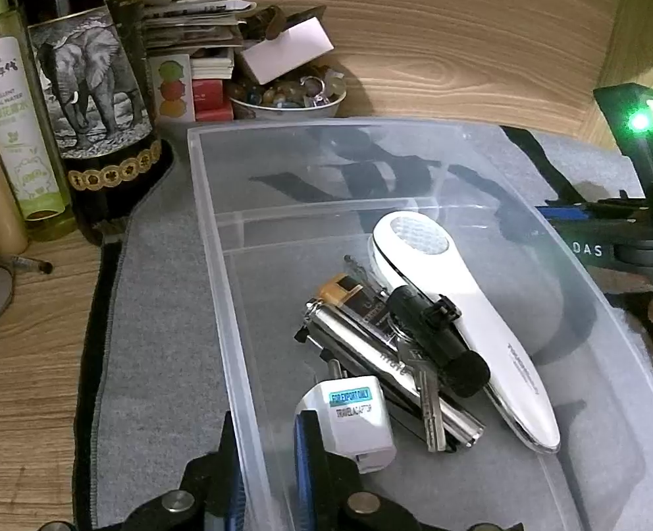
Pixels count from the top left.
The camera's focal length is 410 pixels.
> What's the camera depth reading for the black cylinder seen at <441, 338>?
6.9 inches
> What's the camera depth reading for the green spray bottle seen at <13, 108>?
7.1 inches
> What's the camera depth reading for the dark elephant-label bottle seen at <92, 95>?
6.9 inches
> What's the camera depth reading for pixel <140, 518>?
2.4 inches
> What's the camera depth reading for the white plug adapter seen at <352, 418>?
5.2 inches
